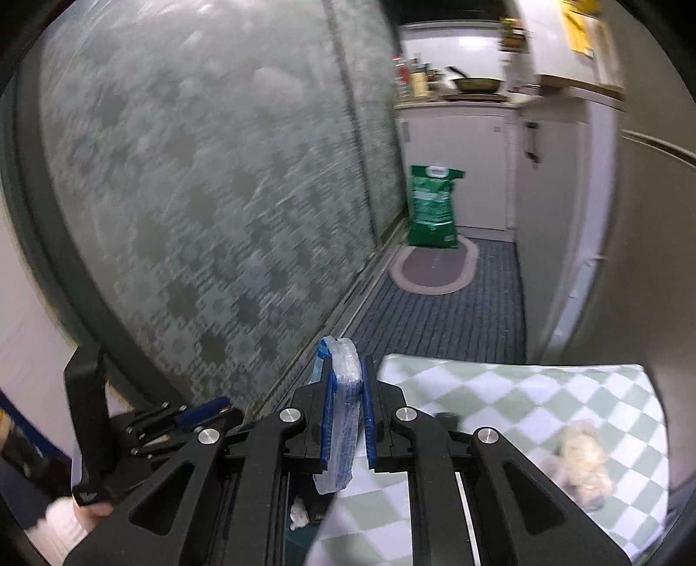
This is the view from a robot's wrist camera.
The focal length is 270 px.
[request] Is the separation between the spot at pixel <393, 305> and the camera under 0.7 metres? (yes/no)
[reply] No.
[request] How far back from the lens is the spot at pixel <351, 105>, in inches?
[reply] The depth is 30.0 inches.
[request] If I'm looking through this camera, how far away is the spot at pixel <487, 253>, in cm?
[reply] 117.8 centimetres or so.
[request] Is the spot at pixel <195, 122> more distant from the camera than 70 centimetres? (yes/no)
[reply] No.
